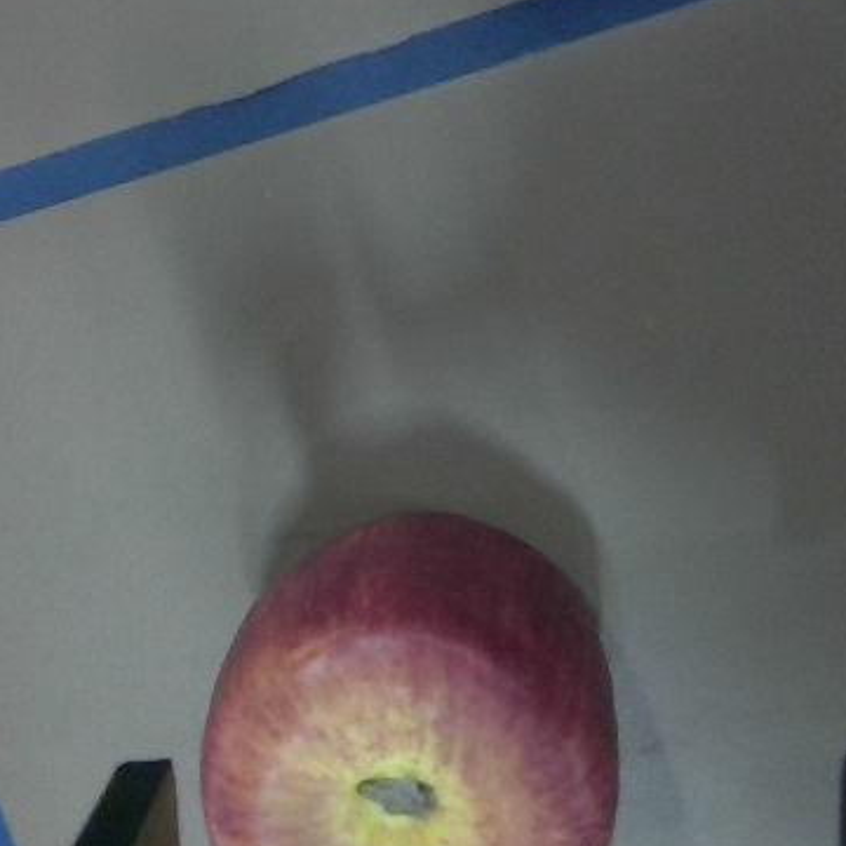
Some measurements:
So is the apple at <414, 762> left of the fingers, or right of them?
left
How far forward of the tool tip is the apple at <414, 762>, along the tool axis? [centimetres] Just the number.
1.4
